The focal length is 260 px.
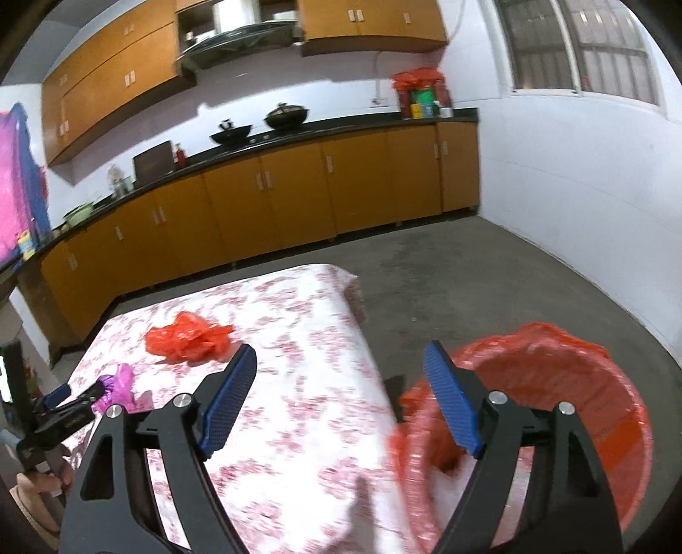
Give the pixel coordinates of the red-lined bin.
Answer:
(604,398)

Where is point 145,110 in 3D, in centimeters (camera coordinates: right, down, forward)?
(-164.6, -141.1, 141.1)

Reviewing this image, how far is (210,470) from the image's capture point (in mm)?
172

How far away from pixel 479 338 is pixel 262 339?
0.846 metres

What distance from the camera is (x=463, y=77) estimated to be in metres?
1.397

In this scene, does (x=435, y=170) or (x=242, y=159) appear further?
(x=435, y=170)

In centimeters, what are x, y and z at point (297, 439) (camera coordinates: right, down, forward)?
(-3.9, 14.6, 20.2)

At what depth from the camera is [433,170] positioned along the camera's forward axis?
5.348ft

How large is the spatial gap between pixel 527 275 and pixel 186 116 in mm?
2603

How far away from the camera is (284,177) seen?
1488 millimetres

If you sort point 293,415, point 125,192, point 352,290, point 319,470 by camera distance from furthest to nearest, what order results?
point 125,192 → point 352,290 → point 293,415 → point 319,470

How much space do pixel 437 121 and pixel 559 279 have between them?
125.0cm

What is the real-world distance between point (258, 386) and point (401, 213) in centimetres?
167.4

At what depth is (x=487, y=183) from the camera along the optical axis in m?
1.651

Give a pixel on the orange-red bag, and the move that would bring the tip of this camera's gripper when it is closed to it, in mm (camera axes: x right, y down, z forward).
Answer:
[187,336], offset (-199, 40, 163)

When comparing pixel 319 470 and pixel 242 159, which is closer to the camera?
pixel 319 470

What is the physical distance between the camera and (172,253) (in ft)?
5.069

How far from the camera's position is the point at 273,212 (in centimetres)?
158.1

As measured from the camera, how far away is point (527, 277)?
111.0 centimetres
